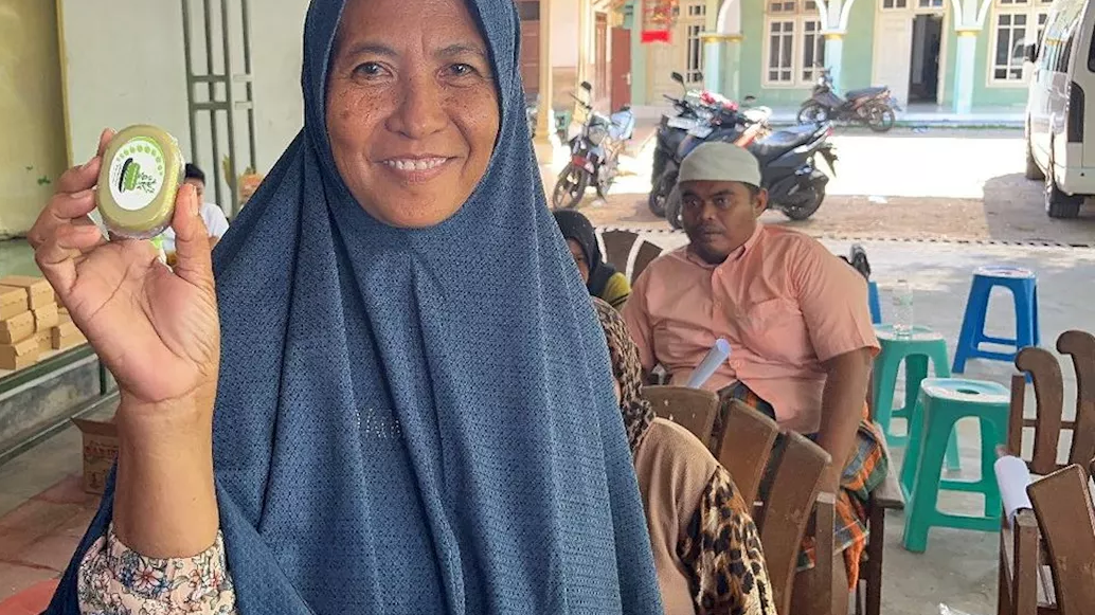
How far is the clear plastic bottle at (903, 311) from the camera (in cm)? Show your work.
Endpoints: (901, 279), (903, 335)
Actual size: about 24.8 cm
Size in the image = sqrt((903 - 901)^2 + (335 - 279)^2) = 56 px
Focal length: about 1050 px
Distance from the camera = focal length * actual size / size in the image = 1050 * 24.8 / 56 = 465.0 cm
